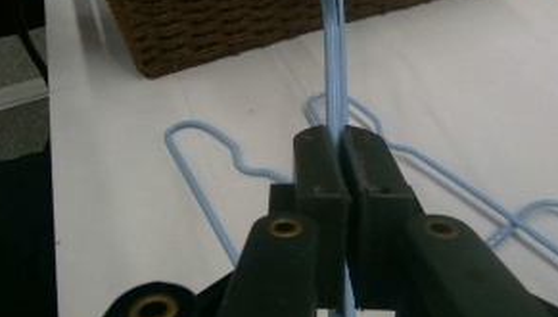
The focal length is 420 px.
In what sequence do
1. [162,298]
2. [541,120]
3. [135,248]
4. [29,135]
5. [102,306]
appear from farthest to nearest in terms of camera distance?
[29,135] → [541,120] → [135,248] → [102,306] → [162,298]

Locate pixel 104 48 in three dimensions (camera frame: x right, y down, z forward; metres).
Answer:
(-0.162, -0.102, 0.389)

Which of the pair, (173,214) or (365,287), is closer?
(365,287)

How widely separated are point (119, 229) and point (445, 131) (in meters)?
0.242

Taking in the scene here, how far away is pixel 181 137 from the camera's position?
322 millimetres

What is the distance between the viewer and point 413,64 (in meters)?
0.356

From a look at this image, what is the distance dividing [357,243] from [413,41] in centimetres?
33.7

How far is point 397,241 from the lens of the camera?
0.076 m

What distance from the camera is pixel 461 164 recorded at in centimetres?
29.3

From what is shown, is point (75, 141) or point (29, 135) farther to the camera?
point (29, 135)

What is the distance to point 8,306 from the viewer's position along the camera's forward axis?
370mm

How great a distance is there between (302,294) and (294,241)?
0.013 meters

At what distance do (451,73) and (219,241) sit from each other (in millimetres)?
236

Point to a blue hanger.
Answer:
(330, 18)

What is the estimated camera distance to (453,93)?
333 millimetres

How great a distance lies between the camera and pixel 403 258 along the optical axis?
0.240 feet

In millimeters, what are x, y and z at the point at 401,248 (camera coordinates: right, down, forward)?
(22, 16, 74)

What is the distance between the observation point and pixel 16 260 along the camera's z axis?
0.384m
